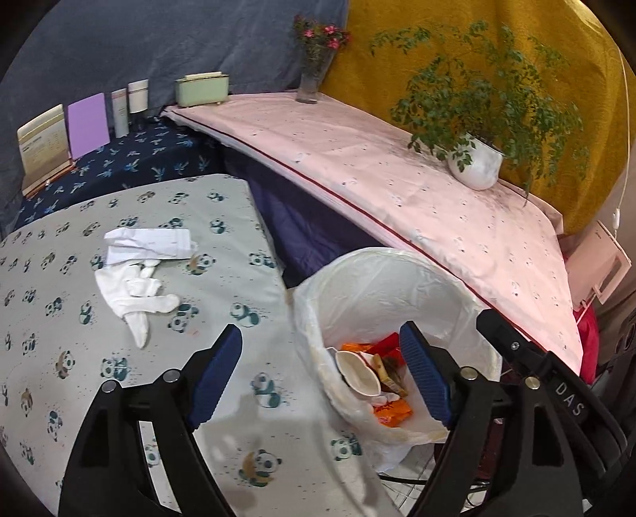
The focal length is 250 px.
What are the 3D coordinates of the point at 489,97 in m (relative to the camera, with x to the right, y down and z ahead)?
(0.411, -0.387, 0.383)

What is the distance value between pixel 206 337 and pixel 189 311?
35 millimetres

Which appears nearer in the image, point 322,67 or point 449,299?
point 449,299

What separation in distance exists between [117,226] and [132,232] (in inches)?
4.93

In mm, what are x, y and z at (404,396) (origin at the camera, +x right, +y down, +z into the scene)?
(144, 233, 349)

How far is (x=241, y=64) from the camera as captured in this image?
29.96 inches

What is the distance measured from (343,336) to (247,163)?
56.9 cm

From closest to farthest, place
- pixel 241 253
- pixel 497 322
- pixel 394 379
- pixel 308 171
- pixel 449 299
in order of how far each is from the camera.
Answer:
pixel 497 322, pixel 241 253, pixel 449 299, pixel 394 379, pixel 308 171

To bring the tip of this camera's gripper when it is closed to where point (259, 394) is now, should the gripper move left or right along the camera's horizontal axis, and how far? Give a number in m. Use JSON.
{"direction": "left", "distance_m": 0.050}

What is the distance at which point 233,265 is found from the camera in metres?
0.275

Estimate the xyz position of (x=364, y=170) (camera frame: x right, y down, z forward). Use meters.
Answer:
(0.089, -0.172, 0.454)

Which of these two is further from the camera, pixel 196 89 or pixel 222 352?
pixel 196 89

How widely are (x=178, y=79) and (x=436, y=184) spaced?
0.968 metres

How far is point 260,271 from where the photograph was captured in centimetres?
27.9

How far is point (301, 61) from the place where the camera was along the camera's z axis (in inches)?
35.14

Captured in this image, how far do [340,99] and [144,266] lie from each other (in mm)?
1114

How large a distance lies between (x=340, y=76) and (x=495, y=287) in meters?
1.077

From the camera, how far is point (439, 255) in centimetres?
31.5

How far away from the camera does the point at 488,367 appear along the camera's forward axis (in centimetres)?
22.5

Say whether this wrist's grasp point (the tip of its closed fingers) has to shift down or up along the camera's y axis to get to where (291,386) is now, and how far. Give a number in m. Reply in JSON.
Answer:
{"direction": "down", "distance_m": 0.076}

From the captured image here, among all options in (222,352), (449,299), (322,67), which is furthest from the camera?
(322,67)

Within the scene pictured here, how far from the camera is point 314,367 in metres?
0.198

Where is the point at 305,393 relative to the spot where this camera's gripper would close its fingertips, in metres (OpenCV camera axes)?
(-0.012, 0.082, 0.057)

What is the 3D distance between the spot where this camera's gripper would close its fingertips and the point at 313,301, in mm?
110

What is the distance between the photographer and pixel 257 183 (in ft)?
2.351

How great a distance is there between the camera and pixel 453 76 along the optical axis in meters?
0.516

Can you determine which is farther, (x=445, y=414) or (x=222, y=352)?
(x=222, y=352)
